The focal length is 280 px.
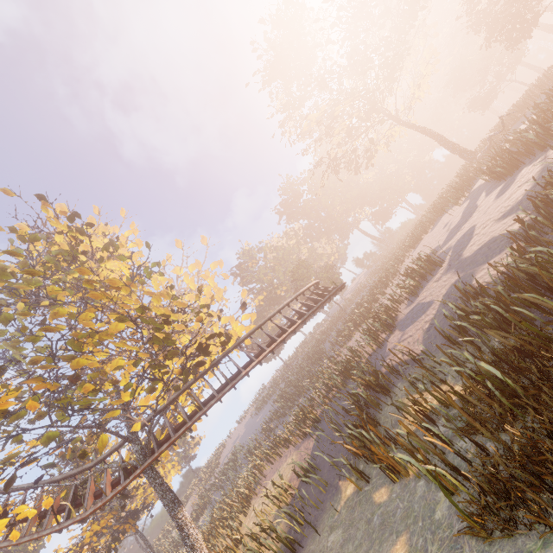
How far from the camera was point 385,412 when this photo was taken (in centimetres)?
1027

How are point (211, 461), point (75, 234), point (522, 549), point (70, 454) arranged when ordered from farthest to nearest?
point (211, 461)
point (70, 454)
point (75, 234)
point (522, 549)

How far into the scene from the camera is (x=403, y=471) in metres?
6.93

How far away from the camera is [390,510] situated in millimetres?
6609

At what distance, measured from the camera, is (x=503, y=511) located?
3.58 m

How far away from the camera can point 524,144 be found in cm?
1452

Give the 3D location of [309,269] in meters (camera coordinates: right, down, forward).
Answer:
(5.46, -1.21, 45.41)

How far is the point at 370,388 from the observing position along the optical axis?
38.9 ft

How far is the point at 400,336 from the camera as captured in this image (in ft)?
46.1

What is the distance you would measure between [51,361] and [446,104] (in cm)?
7387

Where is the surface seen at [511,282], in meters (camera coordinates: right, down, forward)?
(6.43, 0.15, 7.55)

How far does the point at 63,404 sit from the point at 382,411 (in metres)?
12.7

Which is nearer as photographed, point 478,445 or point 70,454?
point 478,445

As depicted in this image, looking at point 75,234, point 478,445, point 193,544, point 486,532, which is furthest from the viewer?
point 75,234

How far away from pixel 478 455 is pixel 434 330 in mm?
7114

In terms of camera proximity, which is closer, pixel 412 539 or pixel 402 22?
pixel 412 539

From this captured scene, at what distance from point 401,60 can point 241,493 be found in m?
38.5

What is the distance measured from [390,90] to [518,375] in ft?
96.5

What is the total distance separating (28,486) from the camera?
12.3 metres

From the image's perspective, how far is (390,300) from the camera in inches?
732

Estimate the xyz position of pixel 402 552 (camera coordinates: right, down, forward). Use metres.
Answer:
(2.34, 5.14, 5.15)

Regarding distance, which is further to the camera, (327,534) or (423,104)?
(423,104)

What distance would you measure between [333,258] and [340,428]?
6028 cm
